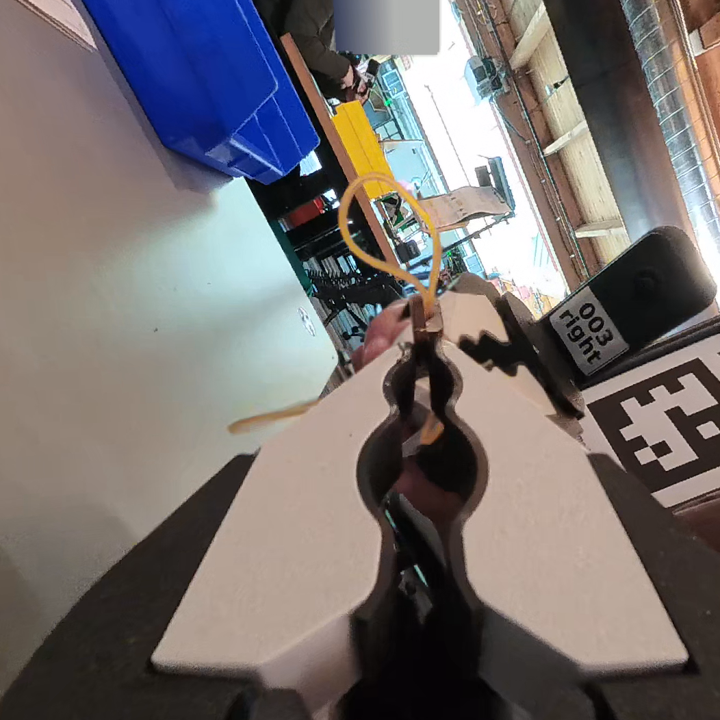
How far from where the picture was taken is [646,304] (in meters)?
0.255

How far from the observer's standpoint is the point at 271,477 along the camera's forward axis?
93 mm

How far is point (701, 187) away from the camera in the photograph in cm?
349.1

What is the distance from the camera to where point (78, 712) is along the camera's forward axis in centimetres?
6.1

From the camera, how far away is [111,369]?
9.93 inches

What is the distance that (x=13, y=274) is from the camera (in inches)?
8.95

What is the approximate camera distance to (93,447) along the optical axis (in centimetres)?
21.6

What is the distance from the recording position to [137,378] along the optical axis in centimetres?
26.8
